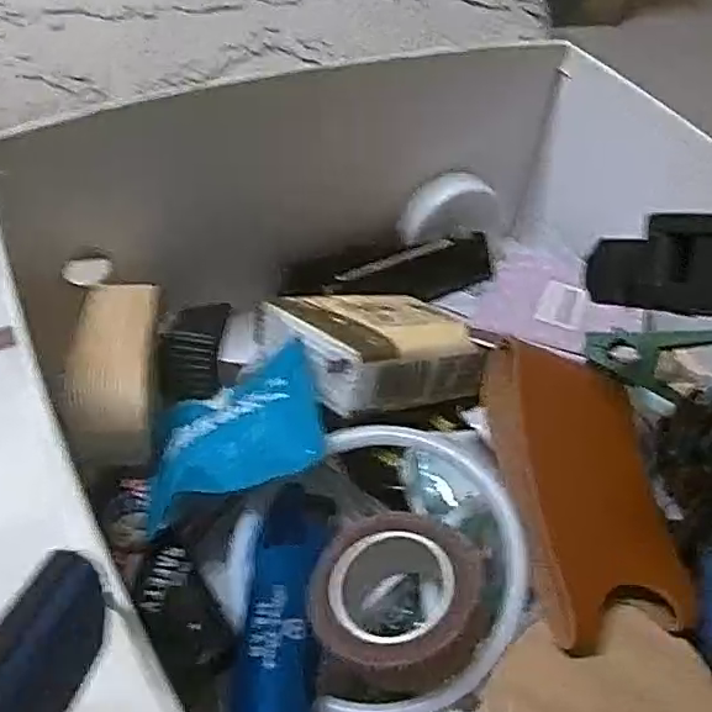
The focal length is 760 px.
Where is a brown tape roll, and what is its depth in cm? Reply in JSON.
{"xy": [397, 587], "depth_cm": 17.5}
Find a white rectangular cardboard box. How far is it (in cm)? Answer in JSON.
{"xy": [212, 186], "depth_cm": 28.1}
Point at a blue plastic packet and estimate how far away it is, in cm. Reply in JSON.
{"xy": [254, 432], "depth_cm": 21.0}
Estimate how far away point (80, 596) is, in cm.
9.9
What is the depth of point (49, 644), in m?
0.088
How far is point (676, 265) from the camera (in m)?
0.145
